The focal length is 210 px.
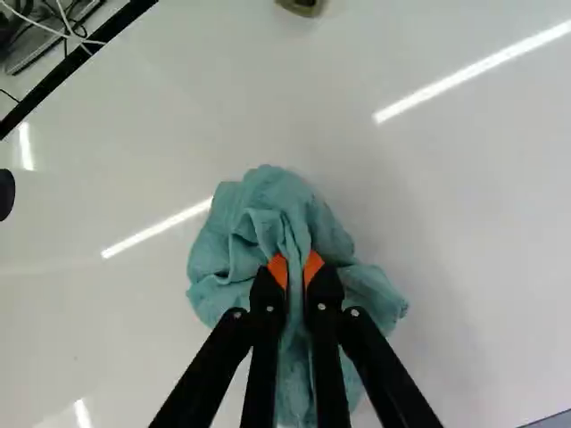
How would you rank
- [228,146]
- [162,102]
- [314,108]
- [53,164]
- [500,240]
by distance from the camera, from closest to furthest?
[500,240]
[314,108]
[228,146]
[162,102]
[53,164]

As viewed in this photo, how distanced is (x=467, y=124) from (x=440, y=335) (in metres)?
0.190

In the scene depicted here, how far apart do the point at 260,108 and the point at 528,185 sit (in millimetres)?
263

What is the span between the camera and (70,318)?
0.939 feet

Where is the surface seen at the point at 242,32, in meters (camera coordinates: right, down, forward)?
(-0.060, -0.223, 0.248)

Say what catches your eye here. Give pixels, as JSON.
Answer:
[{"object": "bunched blue-green cloth towel", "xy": [277, 196]}]

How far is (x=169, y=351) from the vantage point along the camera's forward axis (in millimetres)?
247

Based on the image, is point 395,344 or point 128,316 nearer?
point 395,344

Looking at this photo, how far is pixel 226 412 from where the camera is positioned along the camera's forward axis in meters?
0.228

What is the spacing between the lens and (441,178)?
19.1 cm

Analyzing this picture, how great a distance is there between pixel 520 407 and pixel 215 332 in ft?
0.851

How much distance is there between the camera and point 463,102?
19.0 centimetres

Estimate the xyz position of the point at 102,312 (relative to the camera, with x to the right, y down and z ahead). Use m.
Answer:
(-0.249, 0.118, 0.273)

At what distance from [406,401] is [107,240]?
0.351m

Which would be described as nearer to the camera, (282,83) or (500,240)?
(500,240)

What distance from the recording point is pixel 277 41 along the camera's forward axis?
9.33 inches

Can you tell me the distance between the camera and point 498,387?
0.172 meters

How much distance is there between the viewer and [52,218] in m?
0.305
